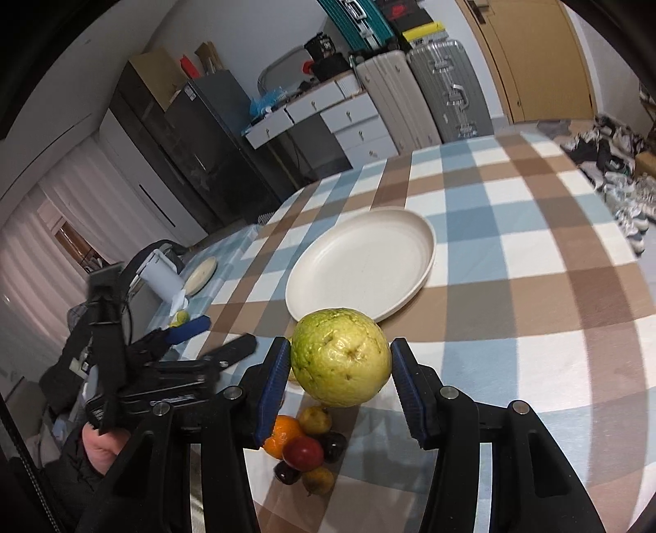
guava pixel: (340,356)
